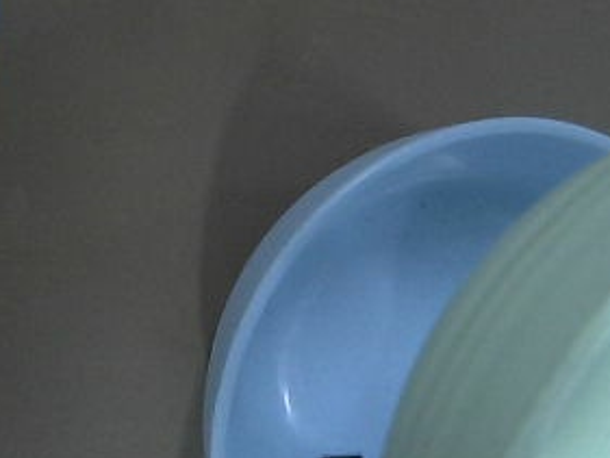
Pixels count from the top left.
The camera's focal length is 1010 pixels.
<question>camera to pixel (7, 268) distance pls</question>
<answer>The camera is 23.6 centimetres from pixel (7, 268).</answer>
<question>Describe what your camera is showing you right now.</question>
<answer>A shiny blue bowl sits on a plain, dark grey-brown surface. A blurry, pale green rounded object, possibly a bowl or cup, is close to the camera on the right and covers part of the blue bowl. Both run out of the frame, and a tiny dark patch shows at the bottom edge.</answer>
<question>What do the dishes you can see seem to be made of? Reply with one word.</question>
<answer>Plastic</answer>
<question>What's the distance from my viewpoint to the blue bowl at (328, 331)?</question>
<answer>That's 25.8 centimetres.</answer>
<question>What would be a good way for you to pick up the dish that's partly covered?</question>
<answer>Move the pale green object out of the way first, then gently pinch the dish's exposed rim and keep it level as you lift.</answer>
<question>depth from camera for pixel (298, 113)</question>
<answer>Pixel (298, 113) sits about 25.5 centimetres away.</answer>
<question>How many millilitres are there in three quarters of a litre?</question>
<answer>There are 750 millilitres in three quarters of a litre.</answer>
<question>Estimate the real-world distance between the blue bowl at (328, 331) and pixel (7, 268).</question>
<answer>8.0 centimetres</answer>
